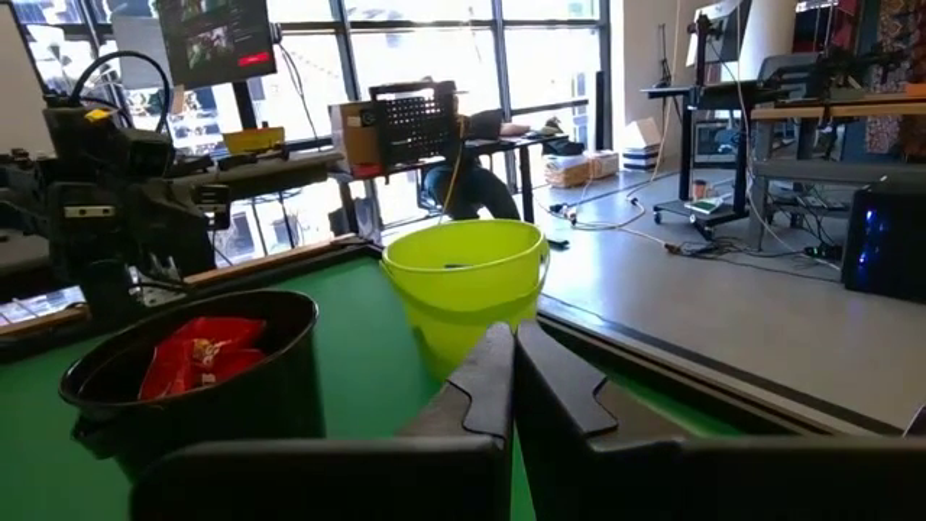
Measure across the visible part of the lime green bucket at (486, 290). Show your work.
Real size ~ 13.2 cm
Opposite edges: (406, 315), (549, 250)
Size in pixels = sqrt((549 - 406)**2 + (315 - 250)**2) = 157 px
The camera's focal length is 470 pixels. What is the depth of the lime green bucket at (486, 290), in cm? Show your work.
Distance from the camera = focal length * real size / size in pixels = 470 * 13.2 / 157 = 39.5 cm
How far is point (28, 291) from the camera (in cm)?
82.2
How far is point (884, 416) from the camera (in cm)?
148.1
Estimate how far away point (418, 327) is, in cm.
40.1
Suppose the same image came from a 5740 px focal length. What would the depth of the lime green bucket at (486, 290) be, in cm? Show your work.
Distance from the camera = focal length * real size / size in pixels = 5740 * 13.2 / 157 = 482.6 cm
